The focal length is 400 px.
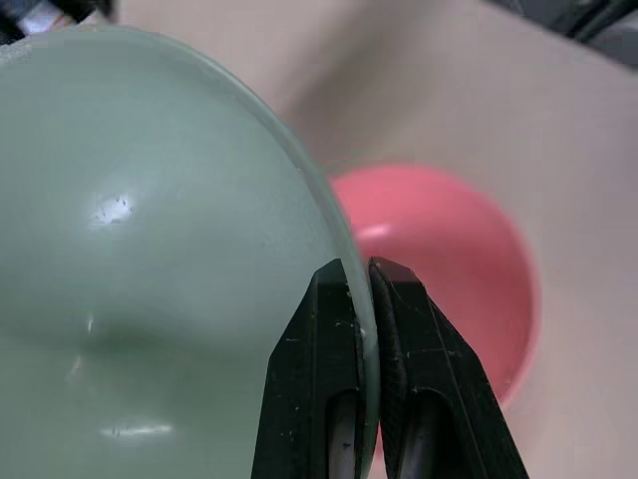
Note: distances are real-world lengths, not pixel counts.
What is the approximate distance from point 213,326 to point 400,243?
0.124m

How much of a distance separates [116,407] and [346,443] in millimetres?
100

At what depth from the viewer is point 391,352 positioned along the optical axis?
0.065m

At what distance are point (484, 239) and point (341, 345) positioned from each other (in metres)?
0.146

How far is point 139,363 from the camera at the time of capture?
12.8cm

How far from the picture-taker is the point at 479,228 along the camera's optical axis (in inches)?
7.47

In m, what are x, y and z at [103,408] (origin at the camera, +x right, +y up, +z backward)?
(-0.071, -0.055, -0.129)

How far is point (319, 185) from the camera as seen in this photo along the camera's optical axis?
7.3 centimetres

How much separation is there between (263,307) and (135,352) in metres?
0.051

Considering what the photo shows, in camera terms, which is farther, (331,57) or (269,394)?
(331,57)

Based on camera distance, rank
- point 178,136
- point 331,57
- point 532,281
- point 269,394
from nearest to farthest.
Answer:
1. point 269,394
2. point 178,136
3. point 532,281
4. point 331,57

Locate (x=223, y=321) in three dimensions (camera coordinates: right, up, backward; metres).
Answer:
(-0.028, -0.024, -0.119)

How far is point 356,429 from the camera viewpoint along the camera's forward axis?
0.208 feet

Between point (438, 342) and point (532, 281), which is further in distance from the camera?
point (532, 281)

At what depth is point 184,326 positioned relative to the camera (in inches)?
4.87

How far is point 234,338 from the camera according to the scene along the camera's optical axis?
4.64 inches

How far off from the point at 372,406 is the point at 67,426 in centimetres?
11.6

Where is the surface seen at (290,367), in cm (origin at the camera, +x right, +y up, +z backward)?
(-0.4, -2.0, -6.3)

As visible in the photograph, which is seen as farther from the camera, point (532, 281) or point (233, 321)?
point (532, 281)

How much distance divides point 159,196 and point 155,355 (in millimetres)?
52

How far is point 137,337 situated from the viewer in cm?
12.9

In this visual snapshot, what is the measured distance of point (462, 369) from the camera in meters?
0.062

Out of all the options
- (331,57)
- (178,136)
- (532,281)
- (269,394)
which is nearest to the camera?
(269,394)
